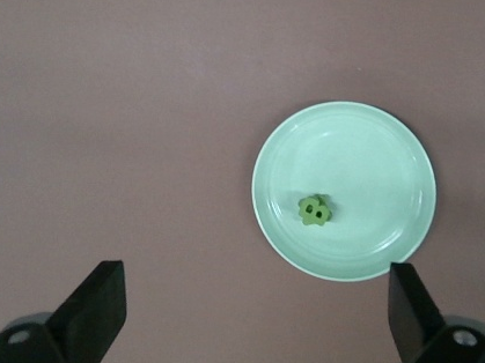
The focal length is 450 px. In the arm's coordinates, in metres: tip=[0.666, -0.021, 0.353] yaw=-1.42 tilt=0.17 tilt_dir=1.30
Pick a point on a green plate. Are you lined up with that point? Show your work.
Green plate: at (346, 153)
Spot straight below the gripper: (324, 166)
Gap right in the image: about 0.025 m
Gap up in the image: about 0.014 m
Image right, in the arm's axes = (cos(yaw), sin(yaw)) = (cos(-1.42), sin(-1.42)) = (0.150, -0.989)
Image up, in the arm's axes = (-sin(yaw), cos(yaw)) = (0.989, 0.150)
Move = gap right * image right + gap up * image up = 0.025 * (0.150, -0.989) + 0.014 * (0.989, 0.150) = (0.018, -0.023) m
Target = tip + move = (0.666, -0.021) + (0.018, -0.023) = (0.684, -0.044) m
Distance to move = sqrt(0.018^2 + (-0.023)^2) = 0.029 m
Lined up (within 0.02 m)? 0.029 >= 0.02, so no
